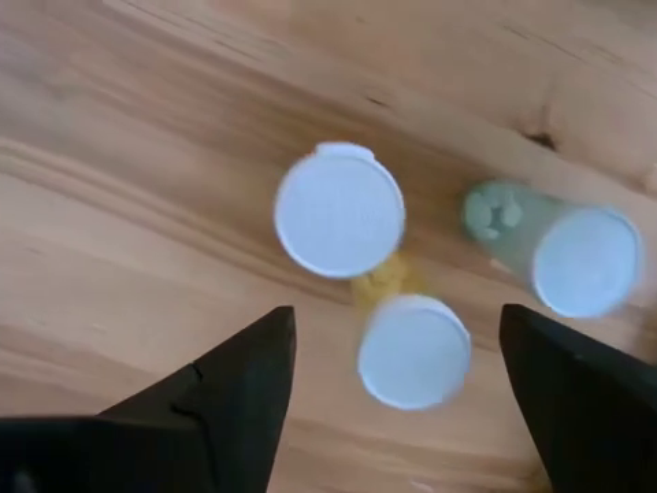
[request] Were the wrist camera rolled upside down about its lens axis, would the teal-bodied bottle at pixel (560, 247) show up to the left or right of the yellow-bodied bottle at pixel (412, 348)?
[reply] left
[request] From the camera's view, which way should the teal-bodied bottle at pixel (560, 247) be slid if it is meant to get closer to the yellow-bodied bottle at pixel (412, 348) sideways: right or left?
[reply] left
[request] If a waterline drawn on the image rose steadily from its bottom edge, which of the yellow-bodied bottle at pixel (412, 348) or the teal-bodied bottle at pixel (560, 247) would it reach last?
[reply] the teal-bodied bottle
